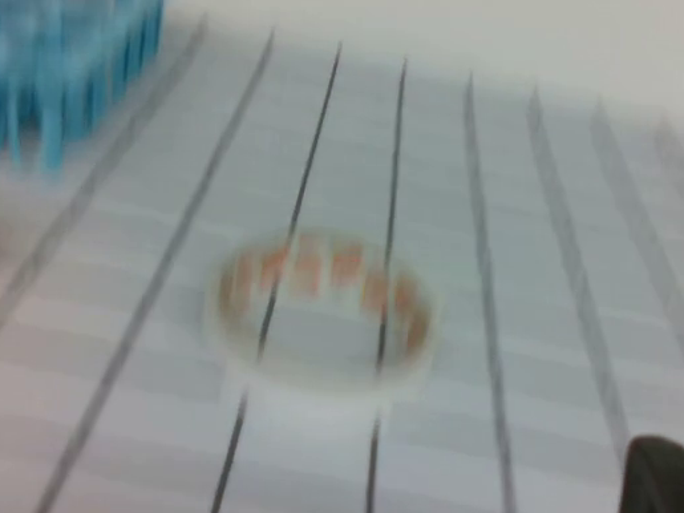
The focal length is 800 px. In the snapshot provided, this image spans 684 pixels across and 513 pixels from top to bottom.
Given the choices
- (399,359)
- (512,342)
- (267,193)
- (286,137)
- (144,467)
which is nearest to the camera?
(144,467)

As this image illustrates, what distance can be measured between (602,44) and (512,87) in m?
0.075

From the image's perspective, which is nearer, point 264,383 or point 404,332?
point 264,383

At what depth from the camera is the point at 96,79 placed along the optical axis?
0.400 m

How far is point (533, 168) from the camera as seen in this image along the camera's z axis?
0.462 m

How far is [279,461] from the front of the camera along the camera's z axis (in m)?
0.254

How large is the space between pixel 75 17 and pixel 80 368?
0.241 m

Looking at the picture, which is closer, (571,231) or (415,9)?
(571,231)

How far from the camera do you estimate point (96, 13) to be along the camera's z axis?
425 mm

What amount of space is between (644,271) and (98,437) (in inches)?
10.56

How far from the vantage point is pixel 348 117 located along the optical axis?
0.472 metres

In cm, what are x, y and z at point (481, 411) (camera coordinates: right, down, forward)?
(5.1, 5.6, 29.0)

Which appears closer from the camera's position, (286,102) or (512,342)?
(512,342)

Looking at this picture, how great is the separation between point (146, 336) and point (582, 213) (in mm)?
247

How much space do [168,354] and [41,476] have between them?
63 mm

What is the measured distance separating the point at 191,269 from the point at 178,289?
0.015m

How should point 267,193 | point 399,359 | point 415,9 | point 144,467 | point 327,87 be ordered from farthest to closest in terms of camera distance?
point 415,9
point 327,87
point 267,193
point 399,359
point 144,467

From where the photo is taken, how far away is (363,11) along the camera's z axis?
22.67 inches

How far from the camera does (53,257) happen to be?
31.8 cm

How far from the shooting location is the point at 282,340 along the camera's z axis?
0.298m

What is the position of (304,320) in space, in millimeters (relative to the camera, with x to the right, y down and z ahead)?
(-14, 25, 310)

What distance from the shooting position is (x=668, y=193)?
46.7cm

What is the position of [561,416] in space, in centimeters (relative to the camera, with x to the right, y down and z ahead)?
(8.1, 5.9, 29.6)
